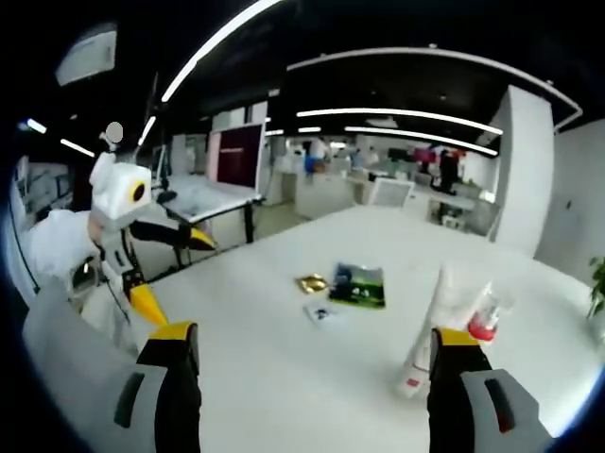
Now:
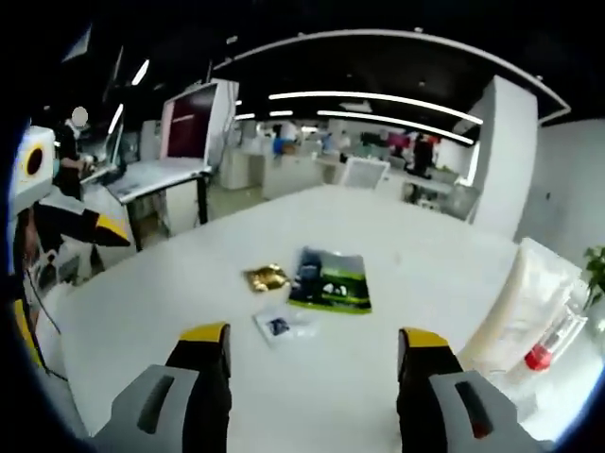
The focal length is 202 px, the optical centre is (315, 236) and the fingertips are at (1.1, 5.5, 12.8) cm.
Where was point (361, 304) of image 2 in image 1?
[378, 302]
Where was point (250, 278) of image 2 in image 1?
[299, 283]
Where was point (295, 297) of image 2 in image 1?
[332, 297]
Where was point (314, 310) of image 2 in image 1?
[346, 305]
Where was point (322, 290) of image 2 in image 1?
[352, 292]
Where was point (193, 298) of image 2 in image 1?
[258, 296]
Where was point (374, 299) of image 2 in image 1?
[389, 299]
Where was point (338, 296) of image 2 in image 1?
[363, 297]
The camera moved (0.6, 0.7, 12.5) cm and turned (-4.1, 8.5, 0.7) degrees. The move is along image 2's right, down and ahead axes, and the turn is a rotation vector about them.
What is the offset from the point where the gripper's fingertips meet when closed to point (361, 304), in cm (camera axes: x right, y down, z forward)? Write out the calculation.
In image 1: (378, 302)
Lens distortion: too large to triangulate
Depth ≈ 27.1 cm
Right of the camera ≈ 6.6 cm
Down from the camera ≈ 9.7 cm
From the fingertips = (right, down, depth) - fingertips = (6.6, 9.7, 27.1) - (1.1, 5.5, 12.8) = (5.5, 4.2, 14.3) cm
Between the fingers? no
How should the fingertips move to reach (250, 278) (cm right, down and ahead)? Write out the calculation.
In image 1: (299, 283)
Lens distortion: too large to triangulate
Depth ≈ 29.6 cm
Right of the camera ≈ -10.2 cm
Down from the camera ≈ 6.6 cm
From the fingertips = (right, down, depth) - fingertips = (-10.2, 6.6, 29.6) - (1.1, 5.5, 12.8) = (-11.3, 1.1, 16.8) cm
Between the fingers? no
